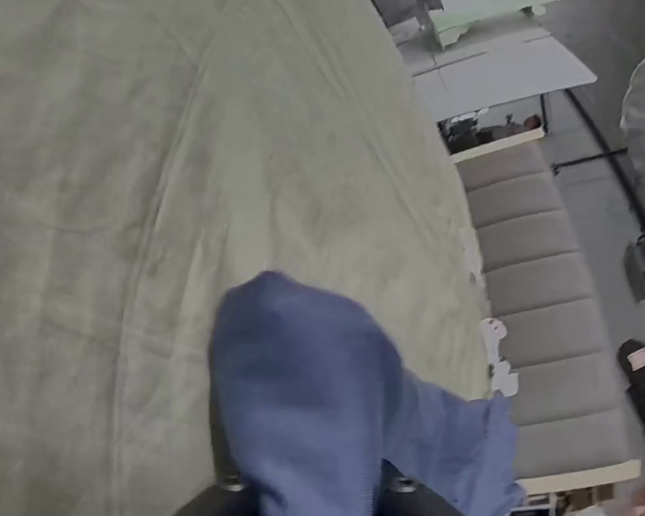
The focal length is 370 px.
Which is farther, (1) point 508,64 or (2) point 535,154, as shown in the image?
(1) point 508,64

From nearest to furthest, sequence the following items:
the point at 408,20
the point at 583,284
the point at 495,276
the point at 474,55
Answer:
the point at 583,284, the point at 495,276, the point at 474,55, the point at 408,20

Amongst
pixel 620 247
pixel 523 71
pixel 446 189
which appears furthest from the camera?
pixel 620 247

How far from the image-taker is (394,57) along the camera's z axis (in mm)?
718

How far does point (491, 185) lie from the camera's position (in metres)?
1.257

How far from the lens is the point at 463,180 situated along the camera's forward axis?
1332 millimetres

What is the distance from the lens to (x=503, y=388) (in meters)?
0.815

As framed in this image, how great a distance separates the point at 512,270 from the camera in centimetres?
109.4

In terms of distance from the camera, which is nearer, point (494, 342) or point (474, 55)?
point (494, 342)

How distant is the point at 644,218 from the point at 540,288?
697.9 centimetres

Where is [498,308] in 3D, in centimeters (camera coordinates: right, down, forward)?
(54.2, 14.6, 106.6)

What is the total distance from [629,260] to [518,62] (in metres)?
5.295

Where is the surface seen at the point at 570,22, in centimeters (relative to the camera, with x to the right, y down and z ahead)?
(462.8, -462.8, 526.5)

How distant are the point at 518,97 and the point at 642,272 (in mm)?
4567

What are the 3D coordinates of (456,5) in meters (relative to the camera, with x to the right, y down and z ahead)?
(1.453, -2.820, 3.417)

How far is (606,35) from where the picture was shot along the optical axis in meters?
5.286

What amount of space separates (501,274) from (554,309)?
0.678 ft

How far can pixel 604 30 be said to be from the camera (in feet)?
16.990

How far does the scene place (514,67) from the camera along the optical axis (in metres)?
2.797

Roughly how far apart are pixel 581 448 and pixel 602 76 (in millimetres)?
8808

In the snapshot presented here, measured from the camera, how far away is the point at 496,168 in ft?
4.198

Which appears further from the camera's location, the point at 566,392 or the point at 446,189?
the point at 566,392

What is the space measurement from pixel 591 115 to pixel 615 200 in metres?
2.082
